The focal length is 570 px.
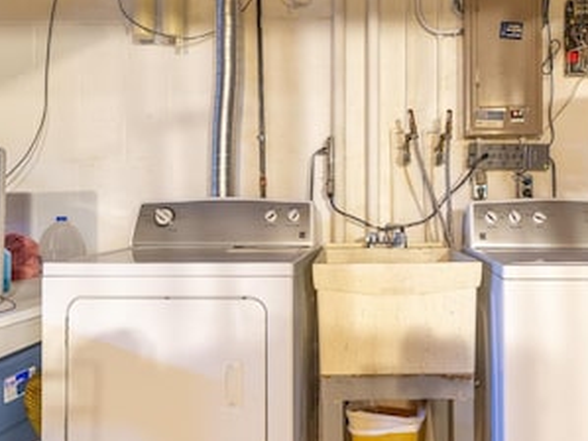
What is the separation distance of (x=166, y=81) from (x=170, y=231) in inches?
29.3

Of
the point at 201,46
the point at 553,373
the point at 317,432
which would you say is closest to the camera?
the point at 553,373

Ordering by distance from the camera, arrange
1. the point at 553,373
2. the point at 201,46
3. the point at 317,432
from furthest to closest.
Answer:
the point at 201,46, the point at 317,432, the point at 553,373

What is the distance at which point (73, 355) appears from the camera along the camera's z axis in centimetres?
176

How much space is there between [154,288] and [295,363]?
1.53ft

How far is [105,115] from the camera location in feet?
8.87

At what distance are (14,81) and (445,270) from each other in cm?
217

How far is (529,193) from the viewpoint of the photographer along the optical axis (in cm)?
230

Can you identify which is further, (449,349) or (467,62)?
(467,62)

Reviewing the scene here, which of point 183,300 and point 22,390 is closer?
point 183,300

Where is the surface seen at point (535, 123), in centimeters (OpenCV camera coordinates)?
(98, -39, 220)

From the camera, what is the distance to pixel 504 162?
2.35m

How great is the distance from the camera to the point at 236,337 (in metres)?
1.68

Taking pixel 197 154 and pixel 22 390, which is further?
pixel 197 154

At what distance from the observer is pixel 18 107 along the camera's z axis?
2751mm

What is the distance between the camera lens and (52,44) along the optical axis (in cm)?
272

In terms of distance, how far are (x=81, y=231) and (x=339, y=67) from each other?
53.9 inches

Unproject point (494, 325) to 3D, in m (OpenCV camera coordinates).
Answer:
(0.61, 0.32, 1.67)

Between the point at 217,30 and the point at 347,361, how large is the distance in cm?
150

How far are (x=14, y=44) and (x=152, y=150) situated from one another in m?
0.80

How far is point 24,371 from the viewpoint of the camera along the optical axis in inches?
85.9

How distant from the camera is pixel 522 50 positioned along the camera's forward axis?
220 centimetres

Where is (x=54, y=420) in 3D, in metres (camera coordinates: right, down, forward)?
(-0.68, 0.58, 1.79)
